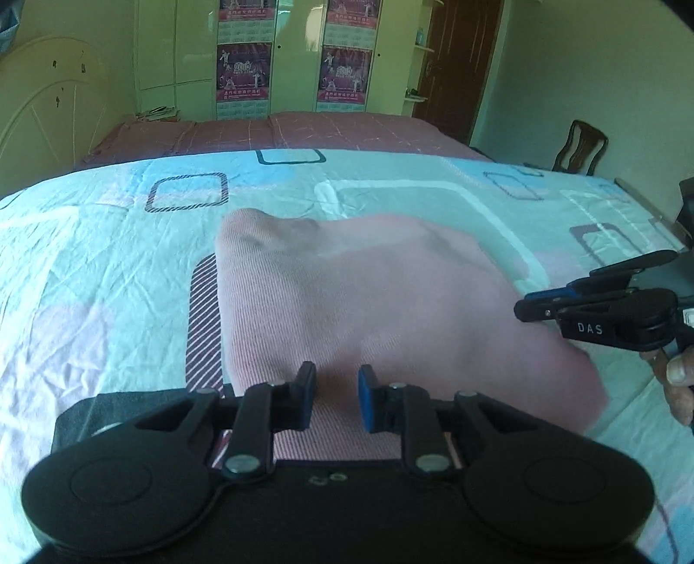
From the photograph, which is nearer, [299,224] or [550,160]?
[299,224]

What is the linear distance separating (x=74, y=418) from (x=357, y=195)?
0.382m

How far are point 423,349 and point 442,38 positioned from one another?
3.381 metres

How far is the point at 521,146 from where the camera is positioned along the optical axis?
102.03 inches

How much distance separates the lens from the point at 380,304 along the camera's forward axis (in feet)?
0.707

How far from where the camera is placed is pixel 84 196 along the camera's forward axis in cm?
33.3

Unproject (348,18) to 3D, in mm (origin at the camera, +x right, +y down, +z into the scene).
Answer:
(65, -1983, 1686)

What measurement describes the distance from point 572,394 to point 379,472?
20.6 centimetres

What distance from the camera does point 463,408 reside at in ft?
0.282

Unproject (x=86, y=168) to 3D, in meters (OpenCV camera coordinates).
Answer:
(-1.005, -0.504, 0.914)

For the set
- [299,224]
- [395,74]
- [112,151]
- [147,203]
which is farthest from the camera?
[395,74]

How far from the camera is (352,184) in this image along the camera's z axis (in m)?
0.424

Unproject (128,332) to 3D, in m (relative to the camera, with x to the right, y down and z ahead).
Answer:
(-0.157, 0.028, 0.202)

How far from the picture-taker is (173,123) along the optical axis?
146.3cm

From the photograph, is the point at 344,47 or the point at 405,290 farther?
the point at 344,47

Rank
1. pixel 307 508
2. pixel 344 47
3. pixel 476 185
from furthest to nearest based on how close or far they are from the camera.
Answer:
pixel 344 47 → pixel 476 185 → pixel 307 508

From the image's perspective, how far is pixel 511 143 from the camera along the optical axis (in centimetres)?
271.2

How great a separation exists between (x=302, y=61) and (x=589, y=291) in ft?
7.871

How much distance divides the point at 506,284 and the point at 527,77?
3.369 meters

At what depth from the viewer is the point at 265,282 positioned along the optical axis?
204mm

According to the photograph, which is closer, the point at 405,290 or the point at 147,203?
the point at 405,290

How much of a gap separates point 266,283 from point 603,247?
0.582 m

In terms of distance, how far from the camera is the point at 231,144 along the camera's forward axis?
1.296m
